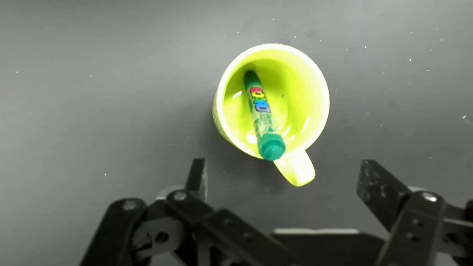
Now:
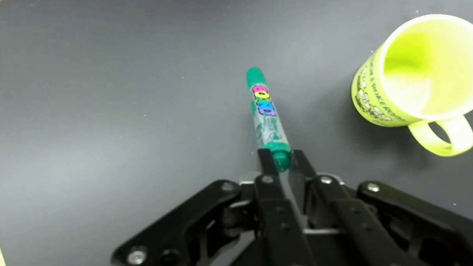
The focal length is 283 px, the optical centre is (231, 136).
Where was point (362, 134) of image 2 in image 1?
[223, 154]
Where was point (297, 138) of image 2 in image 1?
[152, 156]
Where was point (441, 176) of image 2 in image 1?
[293, 198]
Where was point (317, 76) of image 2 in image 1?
[179, 86]
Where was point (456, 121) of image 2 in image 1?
[297, 157]
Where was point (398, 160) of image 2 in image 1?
[255, 182]
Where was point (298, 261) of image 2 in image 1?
on the gripper
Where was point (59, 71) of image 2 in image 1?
out of view
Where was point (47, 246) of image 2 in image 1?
out of view
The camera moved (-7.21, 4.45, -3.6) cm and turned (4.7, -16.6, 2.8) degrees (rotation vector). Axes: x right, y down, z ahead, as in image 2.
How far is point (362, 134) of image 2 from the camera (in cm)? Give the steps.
In image 1: (223, 154)
Lens distortion: small
Corrected for the turn = (223, 154) rotated by (-4.7, 16.6, -2.8) degrees = (309, 177)
Shift in x = 309 − 362 = -53 px
Pixels from centre = 309 − 231 = 78 px
Depth = (focal length × move right − pixels from centre × move ahead) ÷ shift = (283 × (-7.21) − 78 × (-3.6)) ÷ (-53) = (-2040.43 − (-280.8)) ÷ (-53) = -1759.63 ÷ (-53) = 33.2 cm
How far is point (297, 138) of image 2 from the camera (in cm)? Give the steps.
In image 1: (152, 156)
Lens distortion: small
Corrected for the turn = (152, 156) rotated by (-4.7, 16.6, -2.8) degrees = (237, 180)
Shift in x = 237 − 297 = -60 px
Pixels from centre = 237 − 231 = 6 px
Depth = (focal length × move right − pixels from centre × move ahead) ÷ shift = (283 × (-7.21) − 6 × (-3.6)) ÷ (-60) = (-2040.43 − (-21.6)) ÷ (-60) = -2018.83 ÷ (-60) = 33.6 cm
